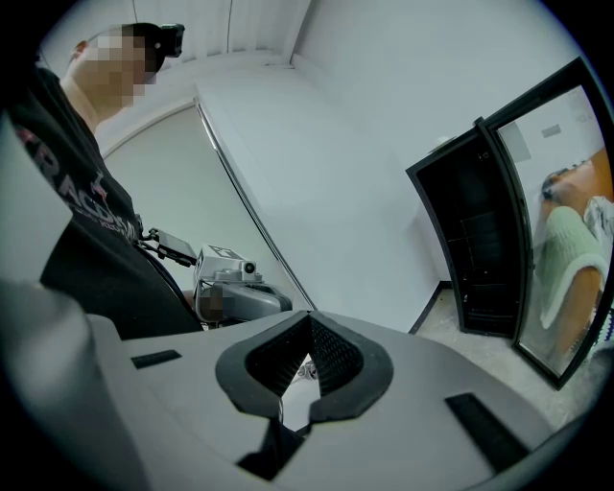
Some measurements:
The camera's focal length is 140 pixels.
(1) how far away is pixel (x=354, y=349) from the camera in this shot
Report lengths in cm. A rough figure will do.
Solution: Maybe 6 cm.
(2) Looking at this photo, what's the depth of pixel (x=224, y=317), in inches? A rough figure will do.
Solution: It's about 6 in away.
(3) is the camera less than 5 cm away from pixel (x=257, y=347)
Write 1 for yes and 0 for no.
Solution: 0
